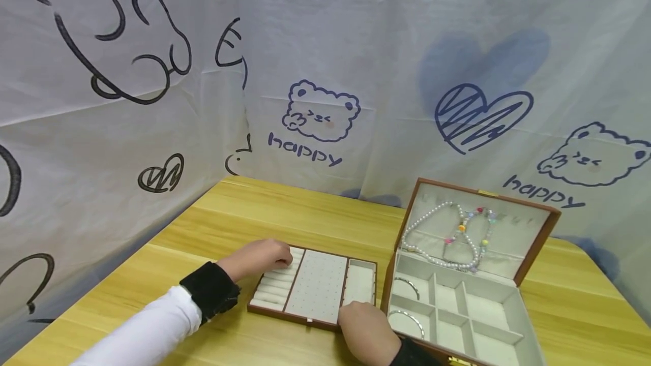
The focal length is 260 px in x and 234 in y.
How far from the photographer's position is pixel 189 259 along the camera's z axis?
50.0 cm

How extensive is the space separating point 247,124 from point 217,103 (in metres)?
0.090

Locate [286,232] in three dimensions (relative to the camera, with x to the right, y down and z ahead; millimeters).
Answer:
(-95, 127, 592)

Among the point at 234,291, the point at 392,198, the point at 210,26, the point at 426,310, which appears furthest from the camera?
the point at 392,198

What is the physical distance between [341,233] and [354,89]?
1.209 feet

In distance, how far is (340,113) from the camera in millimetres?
606

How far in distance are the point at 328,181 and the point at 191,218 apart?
0.365 m

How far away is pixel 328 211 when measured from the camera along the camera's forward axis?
0.696 meters

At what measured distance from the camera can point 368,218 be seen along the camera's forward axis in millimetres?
692

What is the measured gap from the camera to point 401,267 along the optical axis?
52.7cm

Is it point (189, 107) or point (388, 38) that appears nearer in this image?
point (388, 38)

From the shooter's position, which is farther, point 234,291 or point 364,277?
point 364,277

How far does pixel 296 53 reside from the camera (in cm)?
53.6

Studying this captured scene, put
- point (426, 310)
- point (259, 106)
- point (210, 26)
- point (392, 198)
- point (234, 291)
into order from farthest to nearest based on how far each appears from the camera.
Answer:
point (392, 198) → point (259, 106) → point (210, 26) → point (426, 310) → point (234, 291)

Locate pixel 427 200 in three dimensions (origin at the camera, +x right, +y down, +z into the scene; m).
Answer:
(0.190, 0.037, 0.485)

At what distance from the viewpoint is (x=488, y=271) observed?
49.5cm

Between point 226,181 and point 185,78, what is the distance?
0.337 m

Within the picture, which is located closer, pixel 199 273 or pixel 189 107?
pixel 199 273

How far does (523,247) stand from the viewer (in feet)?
1.542

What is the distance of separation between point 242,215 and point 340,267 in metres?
0.288

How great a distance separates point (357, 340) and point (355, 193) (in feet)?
1.517

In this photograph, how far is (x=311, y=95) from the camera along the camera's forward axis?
0.589 metres

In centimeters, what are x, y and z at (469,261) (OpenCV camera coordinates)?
(27.6, 16.8, 49.7)
